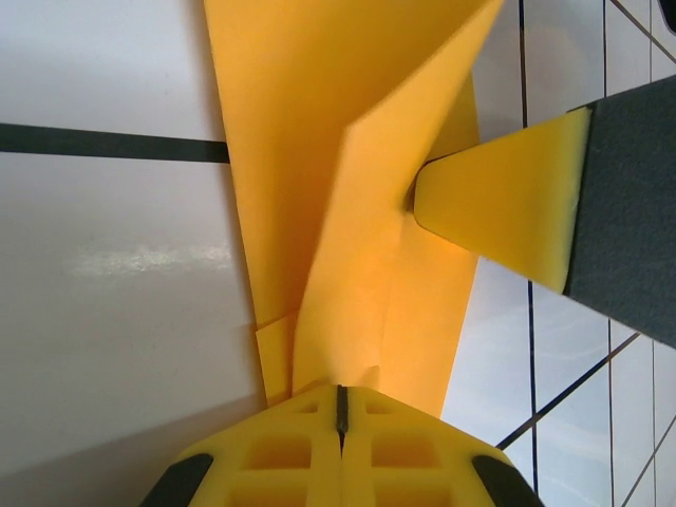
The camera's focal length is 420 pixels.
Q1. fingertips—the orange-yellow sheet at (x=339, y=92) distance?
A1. 7 cm

